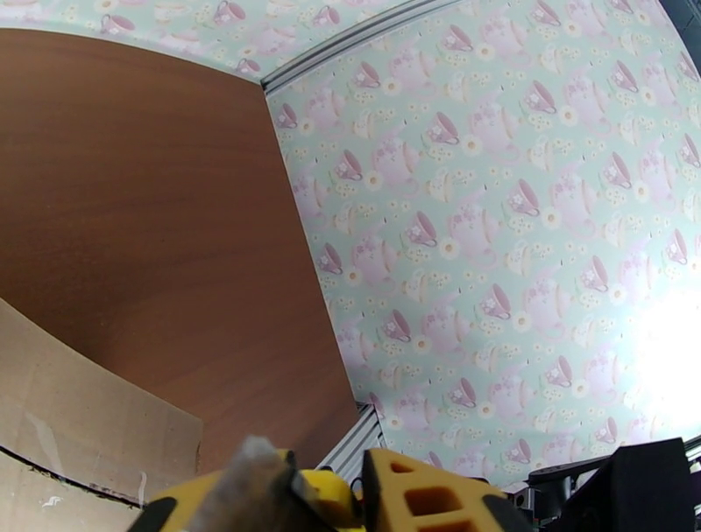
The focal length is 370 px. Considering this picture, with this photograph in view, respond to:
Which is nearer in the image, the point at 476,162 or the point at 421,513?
the point at 421,513

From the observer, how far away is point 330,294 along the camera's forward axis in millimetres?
759

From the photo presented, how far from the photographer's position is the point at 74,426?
0.450ft

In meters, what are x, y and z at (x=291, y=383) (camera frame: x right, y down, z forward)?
(-0.062, 0.164, 0.547)

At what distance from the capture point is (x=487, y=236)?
0.604m

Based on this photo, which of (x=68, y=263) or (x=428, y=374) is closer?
(x=68, y=263)

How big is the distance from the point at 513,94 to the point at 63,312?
2.391 ft

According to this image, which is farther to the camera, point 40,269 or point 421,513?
point 40,269

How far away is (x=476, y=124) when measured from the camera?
1.901 ft

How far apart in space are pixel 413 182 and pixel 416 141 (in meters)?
0.078

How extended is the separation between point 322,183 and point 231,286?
1.091 feet

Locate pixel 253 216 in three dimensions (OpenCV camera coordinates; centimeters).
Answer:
(-12.4, -9.3, 57.2)

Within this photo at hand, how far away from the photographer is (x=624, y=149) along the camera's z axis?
0.454 m

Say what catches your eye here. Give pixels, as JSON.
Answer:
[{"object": "pale blurred scrap", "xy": [253, 468]}]

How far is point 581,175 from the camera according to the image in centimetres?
50.5

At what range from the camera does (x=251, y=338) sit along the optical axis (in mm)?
501

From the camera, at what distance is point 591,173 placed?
495 mm

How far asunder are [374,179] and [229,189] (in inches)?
11.14
